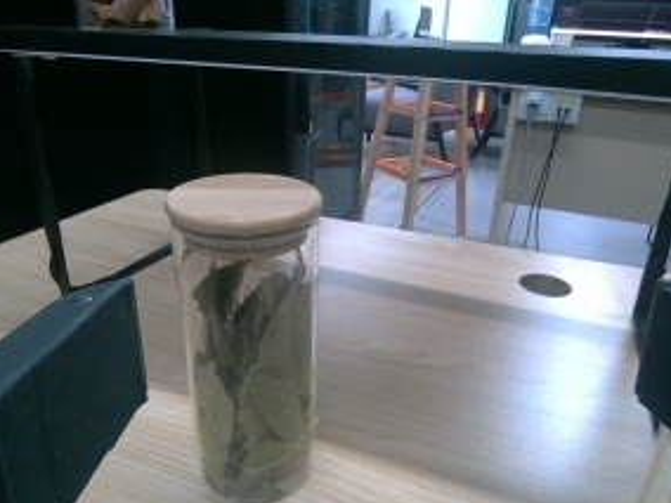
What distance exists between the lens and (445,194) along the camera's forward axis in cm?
278.0

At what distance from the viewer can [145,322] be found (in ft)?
1.288

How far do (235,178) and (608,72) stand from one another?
0.536 feet

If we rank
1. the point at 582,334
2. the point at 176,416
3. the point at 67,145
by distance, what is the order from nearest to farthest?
the point at 176,416 → the point at 582,334 → the point at 67,145

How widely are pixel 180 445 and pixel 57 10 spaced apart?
1.336m

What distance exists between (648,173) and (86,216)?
4.705 ft

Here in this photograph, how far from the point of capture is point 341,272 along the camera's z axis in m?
0.475

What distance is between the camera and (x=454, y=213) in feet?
8.221

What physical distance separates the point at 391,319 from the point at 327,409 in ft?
0.379

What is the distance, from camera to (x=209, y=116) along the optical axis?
62.61 inches

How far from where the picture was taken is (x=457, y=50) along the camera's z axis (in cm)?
23.3

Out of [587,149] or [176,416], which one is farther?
[587,149]

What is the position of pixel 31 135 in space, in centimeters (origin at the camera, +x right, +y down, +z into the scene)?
(-21.8, -8.3, 37.5)

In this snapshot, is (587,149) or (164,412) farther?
(587,149)

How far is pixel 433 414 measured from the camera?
0.304 m

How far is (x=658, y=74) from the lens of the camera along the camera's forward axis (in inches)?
7.95

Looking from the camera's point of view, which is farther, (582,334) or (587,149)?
(587,149)

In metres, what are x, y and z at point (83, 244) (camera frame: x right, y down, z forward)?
(-0.253, -0.007, 0.524)

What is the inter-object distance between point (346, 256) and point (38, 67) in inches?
44.54

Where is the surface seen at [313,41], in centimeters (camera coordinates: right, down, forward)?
(-1.1, -10.6, 26.3)

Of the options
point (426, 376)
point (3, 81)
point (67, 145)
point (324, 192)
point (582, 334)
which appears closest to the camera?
point (426, 376)

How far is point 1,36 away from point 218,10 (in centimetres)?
121.4

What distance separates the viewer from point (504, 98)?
128.01 inches
